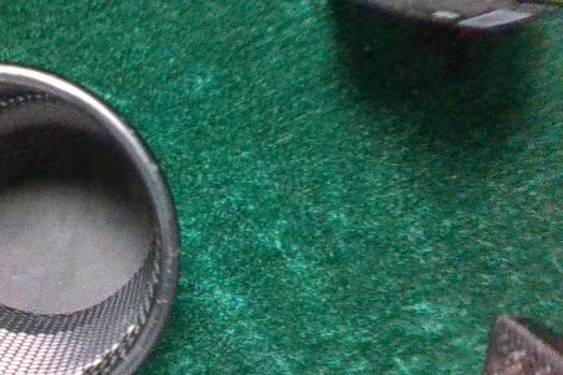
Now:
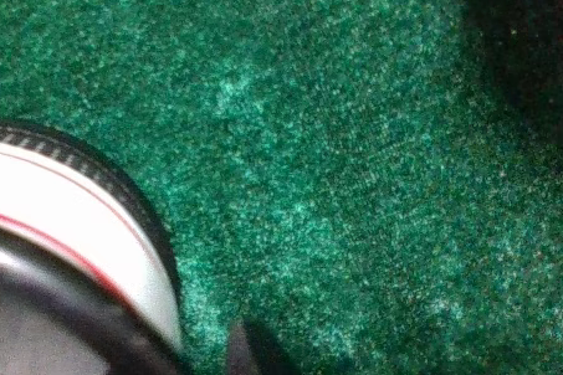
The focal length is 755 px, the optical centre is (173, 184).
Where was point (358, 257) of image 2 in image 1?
[281, 185]
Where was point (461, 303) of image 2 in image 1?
[345, 214]
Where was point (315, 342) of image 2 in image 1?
[256, 240]
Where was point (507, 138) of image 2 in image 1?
[368, 111]
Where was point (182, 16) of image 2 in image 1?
[171, 39]
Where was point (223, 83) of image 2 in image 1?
[196, 79]
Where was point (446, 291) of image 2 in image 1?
[336, 206]
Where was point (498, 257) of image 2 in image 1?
[367, 185]
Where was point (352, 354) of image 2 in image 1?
[279, 248]
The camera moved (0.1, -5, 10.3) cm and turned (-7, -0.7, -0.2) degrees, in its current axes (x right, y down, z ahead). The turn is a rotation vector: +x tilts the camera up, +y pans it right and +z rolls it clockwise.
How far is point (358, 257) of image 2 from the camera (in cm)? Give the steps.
Match in image 1: (281, 185)
Lens distortion: small
With the camera's turn undone = (281, 185) rotated by (7, 0.7, 0.2) degrees = (291, 93)
Shift in y = 93 - 257 = -164 px
Pixels from centre = 93 - 184 = -91 px
Depth = (focal length * move down - pixels from centre * move ahead) / shift = (755 * (-5) - (-91) * 10.3) / (-164) = (-3775 - (-937.3)) / (-164) = -2837.7 / (-164) = 17.3 cm
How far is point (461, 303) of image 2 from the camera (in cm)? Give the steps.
Match in image 1: (345, 214)
Lens distortion: small
With the camera's turn undone = (345, 214) rotated by (7, 0.7, 0.2) degrees = (355, 122)
Shift in y = 122 - 303 = -181 px
Pixels from centre = 122 - 184 = -62 px
Depth = (focal length * move down - pixels from centre * move ahead) / shift = (755 * (-5) - (-62) * 10.3) / (-181) = (-3775 - (-638.6)) / (-181) = -3136.4 / (-181) = 17.3 cm
